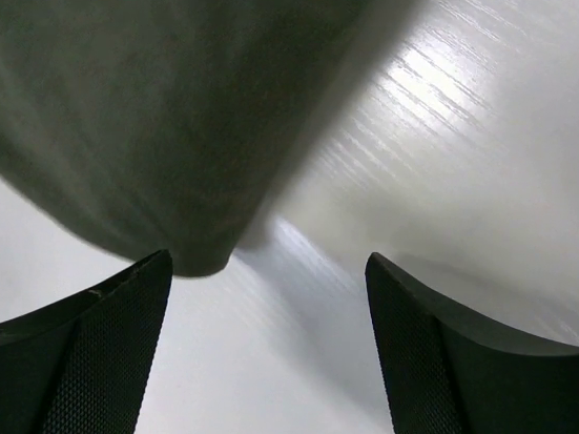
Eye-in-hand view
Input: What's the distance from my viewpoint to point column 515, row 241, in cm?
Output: 13.7 centimeters
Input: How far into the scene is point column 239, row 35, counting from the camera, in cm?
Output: 11.6 centimeters
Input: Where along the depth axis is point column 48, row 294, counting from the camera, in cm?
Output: 27.1 centimeters
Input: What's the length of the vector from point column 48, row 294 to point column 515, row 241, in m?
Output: 0.274 meters
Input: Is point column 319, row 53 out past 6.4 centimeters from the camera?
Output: yep
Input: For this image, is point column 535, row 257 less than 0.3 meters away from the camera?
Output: yep
